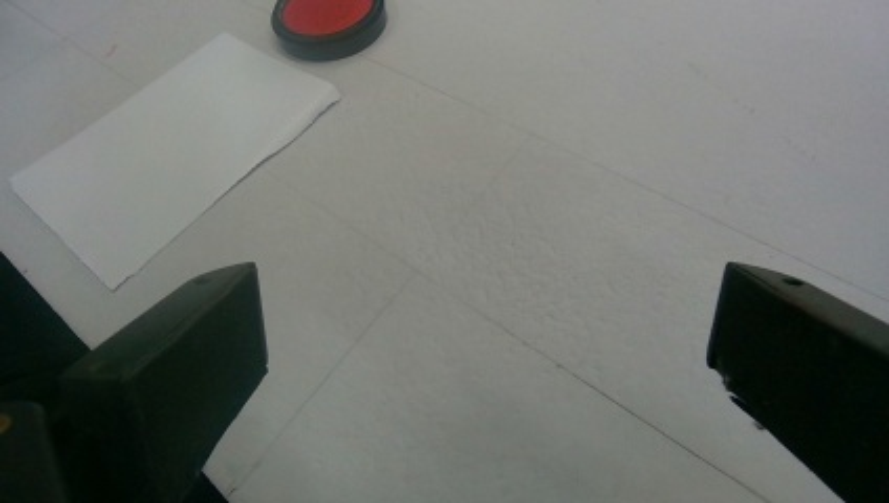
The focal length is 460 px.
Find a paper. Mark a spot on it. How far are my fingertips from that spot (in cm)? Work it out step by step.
Where the fingertips would meet: pixel (479, 277), depth ~ 11.2 cm
Paper: pixel (166, 158), depth ~ 24.0 cm
Forward = object depth - fingertip depth = 24.0 - 11.2 = 12.8 cm
Right of the fingertips ~ -15.6 cm
Down from the fingertips ~ -5.6 cm
Total distance = sqrt(forward**2 + right**2 + down**2) = sqrt(12.8**2 + (-15.6)**2 + (-5.6)**2) = 20.9 cm
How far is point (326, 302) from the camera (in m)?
0.19
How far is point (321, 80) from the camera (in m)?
0.26
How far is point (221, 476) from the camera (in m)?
0.16
